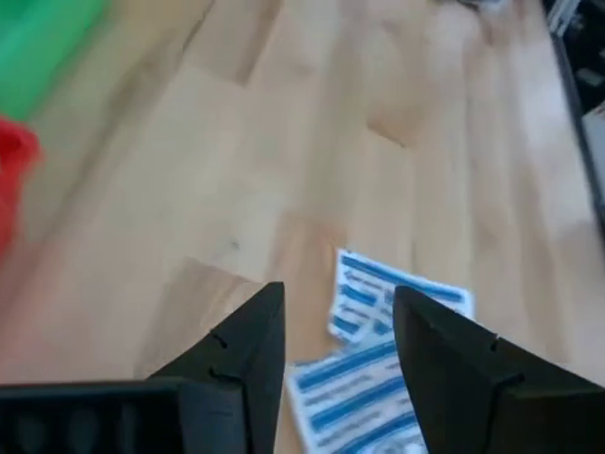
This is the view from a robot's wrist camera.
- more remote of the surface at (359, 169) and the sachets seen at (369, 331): the surface at (359, 169)
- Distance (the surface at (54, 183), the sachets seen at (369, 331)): 17.2 cm
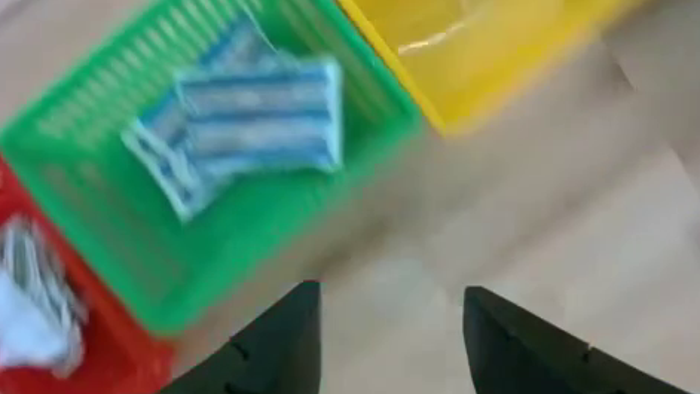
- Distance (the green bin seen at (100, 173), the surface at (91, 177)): 0.9 cm
